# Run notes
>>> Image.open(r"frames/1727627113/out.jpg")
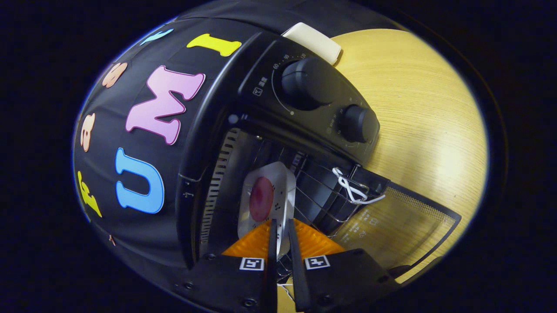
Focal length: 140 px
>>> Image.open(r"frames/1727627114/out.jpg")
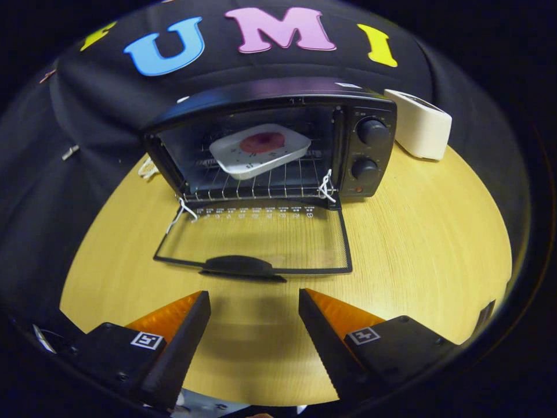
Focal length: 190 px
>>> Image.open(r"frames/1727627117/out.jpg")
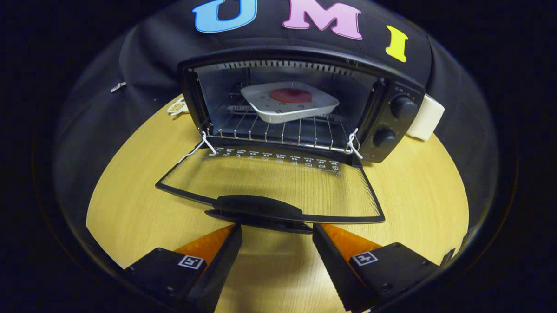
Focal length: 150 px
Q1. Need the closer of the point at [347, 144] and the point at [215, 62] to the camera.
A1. the point at [215, 62]

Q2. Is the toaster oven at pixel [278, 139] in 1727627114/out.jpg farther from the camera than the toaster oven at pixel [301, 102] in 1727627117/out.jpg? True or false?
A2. true

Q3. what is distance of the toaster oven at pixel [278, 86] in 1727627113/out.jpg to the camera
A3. around 69 millimetres

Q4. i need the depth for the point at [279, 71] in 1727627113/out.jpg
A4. around 65 millimetres

